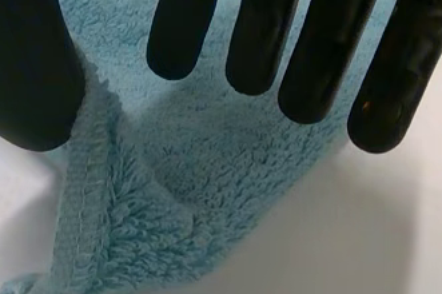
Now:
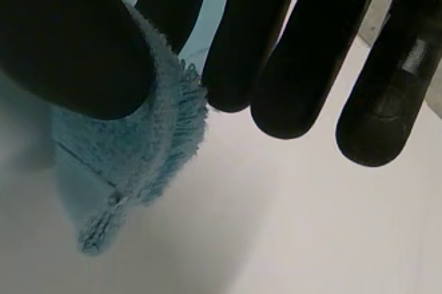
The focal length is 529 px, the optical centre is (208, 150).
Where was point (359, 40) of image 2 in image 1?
out of view
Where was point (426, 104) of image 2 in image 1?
out of view
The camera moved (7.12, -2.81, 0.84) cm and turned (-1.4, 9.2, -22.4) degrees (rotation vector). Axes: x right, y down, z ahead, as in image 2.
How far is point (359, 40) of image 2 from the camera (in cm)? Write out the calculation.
Match in image 1: out of view, so can't triangulate
Depth by eye: about 64.1 cm
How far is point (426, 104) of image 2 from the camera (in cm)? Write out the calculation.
Match in image 1: out of view, so can't triangulate
Depth by eye: about 64.5 cm
